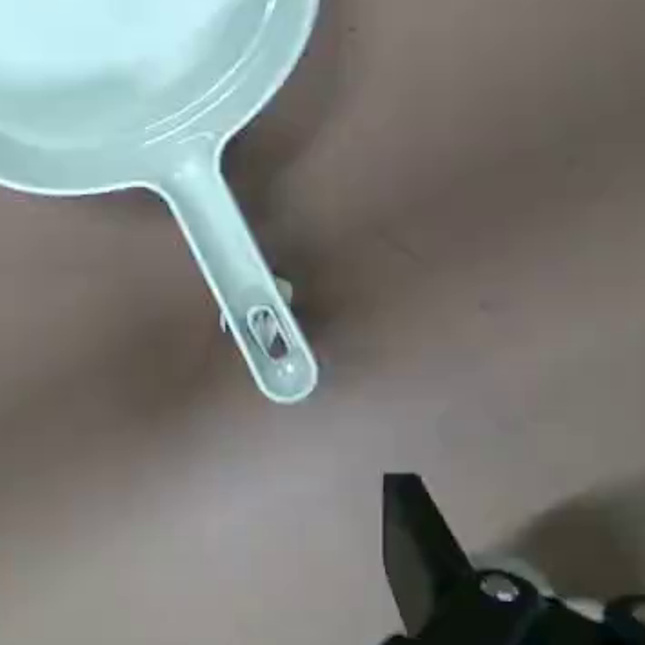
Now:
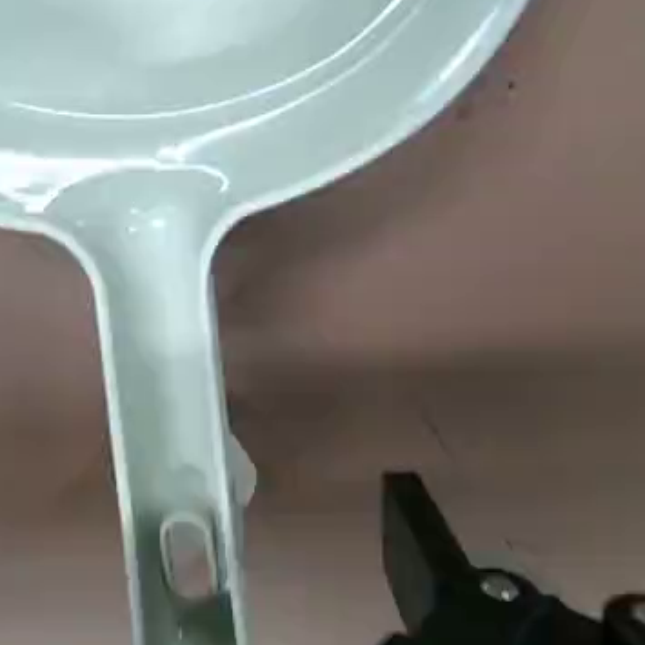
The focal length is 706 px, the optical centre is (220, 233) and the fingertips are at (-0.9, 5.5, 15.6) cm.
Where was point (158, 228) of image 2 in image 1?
[190, 168]
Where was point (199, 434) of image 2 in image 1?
[252, 269]
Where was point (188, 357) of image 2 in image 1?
[232, 233]
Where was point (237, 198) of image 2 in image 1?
[224, 136]
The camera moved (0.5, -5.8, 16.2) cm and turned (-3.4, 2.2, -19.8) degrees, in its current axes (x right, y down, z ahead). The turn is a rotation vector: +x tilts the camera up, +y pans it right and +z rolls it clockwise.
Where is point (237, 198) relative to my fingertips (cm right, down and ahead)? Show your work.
Same point in image 1: (224, 136)
Lens distortion: small
Corrected for the turn = (224, 136) rotated by (3.4, -2.2, 19.8) degrees = (237, 96)
Shift in y = 96 − 198 = -102 px
Pixels from centre = 96 − 233 = -137 px
Depth = (focal length × move down − pixels from centre × move ahead) ÷ shift = (706 × (-5.8) − (-137) × 16.2) ÷ (-102) = (-4094.8 − (-2219.4)) ÷ (-102) = -1875.4 ÷ (-102) = 18.4 cm
Right of the camera = (x − centre x) × depth ÷ focal length = (237 − 220) × 18.4 ÷ 706 = 0.4 cm
Down from the camera = (y − centre y) × depth ÷ focal length = (198 − 233) × 18.4 ÷ 706 = -0.9 cm
From the fingertips = (right, down, depth) − fingertips = (0.4, -0.9, 18.4) − (-0.9, 5.5, 15.6) = (1.3, -6.4, 2.8) cm
Between the fingers? no
